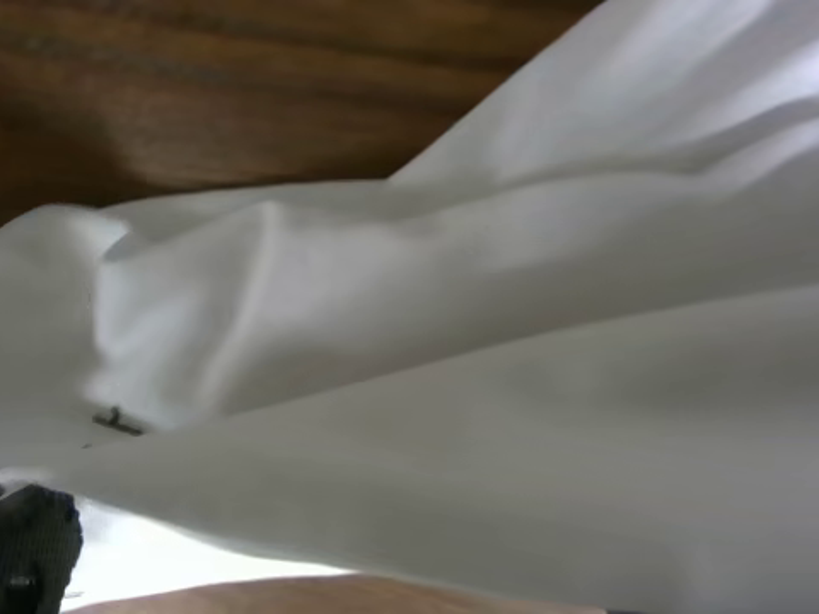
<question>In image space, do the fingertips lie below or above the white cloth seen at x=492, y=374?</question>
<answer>below</answer>
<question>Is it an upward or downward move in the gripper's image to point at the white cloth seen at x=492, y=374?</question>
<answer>up</answer>
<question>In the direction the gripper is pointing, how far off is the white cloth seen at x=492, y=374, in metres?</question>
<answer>0.023 m</answer>
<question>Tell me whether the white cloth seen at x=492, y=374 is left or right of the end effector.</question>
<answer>right</answer>
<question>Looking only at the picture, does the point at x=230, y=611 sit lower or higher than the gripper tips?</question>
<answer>lower</answer>
